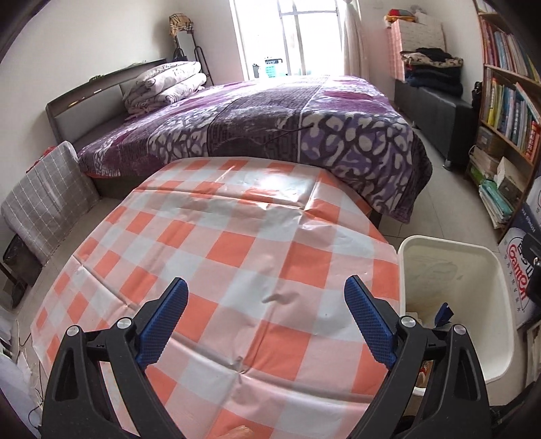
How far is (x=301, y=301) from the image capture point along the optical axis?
0.22 m

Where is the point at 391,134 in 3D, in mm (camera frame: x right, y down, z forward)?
(277, -197, 369)

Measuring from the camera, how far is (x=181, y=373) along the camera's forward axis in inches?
6.65

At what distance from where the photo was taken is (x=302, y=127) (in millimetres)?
444

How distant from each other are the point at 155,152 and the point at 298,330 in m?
0.71

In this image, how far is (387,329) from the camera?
2.59 inches

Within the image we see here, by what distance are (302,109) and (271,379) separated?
0.54m

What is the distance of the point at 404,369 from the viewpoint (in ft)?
0.14

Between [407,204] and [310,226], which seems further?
[407,204]

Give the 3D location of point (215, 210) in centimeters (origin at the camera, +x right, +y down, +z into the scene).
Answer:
(-8.7, -2.3, 35.2)

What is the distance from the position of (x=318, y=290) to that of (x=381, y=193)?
0.29 m

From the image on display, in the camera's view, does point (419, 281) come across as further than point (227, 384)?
Yes

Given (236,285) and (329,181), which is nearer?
(236,285)

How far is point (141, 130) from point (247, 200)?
72.5 cm

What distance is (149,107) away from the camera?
53.07 inches

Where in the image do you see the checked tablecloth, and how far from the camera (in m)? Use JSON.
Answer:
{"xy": [236, 256], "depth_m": 0.280}

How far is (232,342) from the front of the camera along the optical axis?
0.638 feet

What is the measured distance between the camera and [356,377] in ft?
0.47
